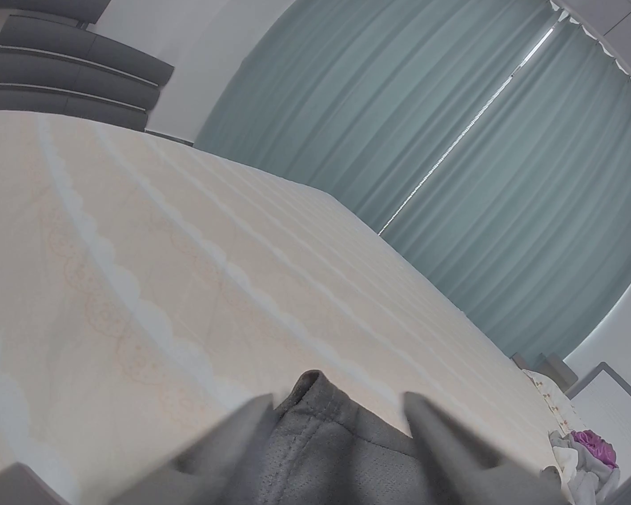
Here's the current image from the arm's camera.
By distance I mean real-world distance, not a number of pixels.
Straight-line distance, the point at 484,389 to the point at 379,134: 142.7 cm.
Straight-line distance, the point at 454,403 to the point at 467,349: 31.7 cm.
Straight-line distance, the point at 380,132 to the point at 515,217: 97.8 cm.
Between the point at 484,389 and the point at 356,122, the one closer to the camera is the point at 484,389.
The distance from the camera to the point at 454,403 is 19.6 cm.
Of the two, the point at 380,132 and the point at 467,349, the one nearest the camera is the point at 467,349.
